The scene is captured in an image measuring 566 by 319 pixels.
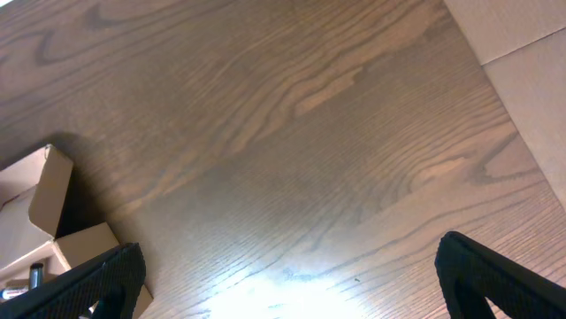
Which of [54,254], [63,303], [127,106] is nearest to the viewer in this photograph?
[63,303]

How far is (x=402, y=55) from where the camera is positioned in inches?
16.42

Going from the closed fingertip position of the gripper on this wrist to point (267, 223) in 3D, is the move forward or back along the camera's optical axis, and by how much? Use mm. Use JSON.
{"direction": "forward", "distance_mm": 321}

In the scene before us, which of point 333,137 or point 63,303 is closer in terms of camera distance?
point 63,303

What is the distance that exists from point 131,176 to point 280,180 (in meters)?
0.216

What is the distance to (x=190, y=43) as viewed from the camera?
1.357ft

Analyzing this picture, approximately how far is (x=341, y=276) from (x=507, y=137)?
31.8cm

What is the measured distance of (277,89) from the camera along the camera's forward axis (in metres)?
0.415

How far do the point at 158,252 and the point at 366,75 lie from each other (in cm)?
39.5

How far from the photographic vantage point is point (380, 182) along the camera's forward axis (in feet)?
1.369

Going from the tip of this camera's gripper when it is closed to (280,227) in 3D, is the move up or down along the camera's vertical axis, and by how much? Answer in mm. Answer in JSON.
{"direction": "down", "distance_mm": 65}

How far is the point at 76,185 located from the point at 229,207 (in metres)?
0.224

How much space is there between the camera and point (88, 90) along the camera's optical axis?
0.412 metres

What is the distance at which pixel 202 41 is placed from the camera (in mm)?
414

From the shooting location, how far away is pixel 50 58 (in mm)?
411

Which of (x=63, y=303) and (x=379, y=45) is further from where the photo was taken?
(x=379, y=45)

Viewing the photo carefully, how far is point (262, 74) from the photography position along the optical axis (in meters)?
0.415

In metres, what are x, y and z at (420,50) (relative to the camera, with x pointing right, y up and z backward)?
(0.205, 0.157, -0.417)

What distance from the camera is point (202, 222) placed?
41.4 centimetres

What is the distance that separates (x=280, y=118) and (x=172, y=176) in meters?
0.177

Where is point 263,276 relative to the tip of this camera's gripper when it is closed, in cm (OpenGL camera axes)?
(-2.5, -13.6, -32.1)

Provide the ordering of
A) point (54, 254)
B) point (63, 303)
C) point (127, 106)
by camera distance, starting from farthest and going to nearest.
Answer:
point (127, 106) → point (54, 254) → point (63, 303)

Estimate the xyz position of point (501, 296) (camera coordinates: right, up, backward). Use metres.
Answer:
(0.053, -0.033, -0.068)

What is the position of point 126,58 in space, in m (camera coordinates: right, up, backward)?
(-0.222, 0.145, -0.413)

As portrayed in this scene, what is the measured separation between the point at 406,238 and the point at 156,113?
16.02 inches

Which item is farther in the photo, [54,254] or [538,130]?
[538,130]

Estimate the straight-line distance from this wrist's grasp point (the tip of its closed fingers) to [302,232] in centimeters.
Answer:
33.1
